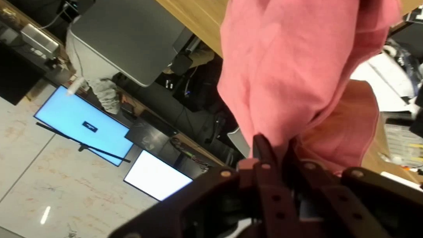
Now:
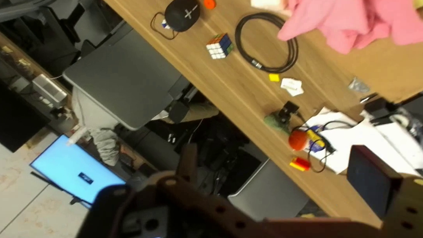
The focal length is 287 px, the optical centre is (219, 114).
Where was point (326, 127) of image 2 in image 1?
hidden
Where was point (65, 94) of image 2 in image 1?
[56, 45]
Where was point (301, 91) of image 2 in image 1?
hidden
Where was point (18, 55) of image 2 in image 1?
[1, 4]
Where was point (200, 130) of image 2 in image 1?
[197, 75]
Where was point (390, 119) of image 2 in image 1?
[379, 51]
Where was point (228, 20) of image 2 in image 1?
out of view
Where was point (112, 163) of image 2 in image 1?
[114, 112]
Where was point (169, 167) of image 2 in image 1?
[169, 113]
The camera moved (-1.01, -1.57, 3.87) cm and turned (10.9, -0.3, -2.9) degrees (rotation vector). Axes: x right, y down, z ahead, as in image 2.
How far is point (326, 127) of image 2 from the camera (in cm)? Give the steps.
Same point in image 1: hidden, so can't triangulate
Estimated depth ≈ 103.0 cm
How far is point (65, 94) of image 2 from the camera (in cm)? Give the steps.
Same point in image 1: (56, 45)
Lens distortion: small
Corrected for the turn = (56, 45) rotated by (-10.9, 0.3, 2.9) degrees = (65, 93)
Shift in y = 93 − 94 = -1 px, too small to triangulate
Estimated depth ≈ 224.9 cm
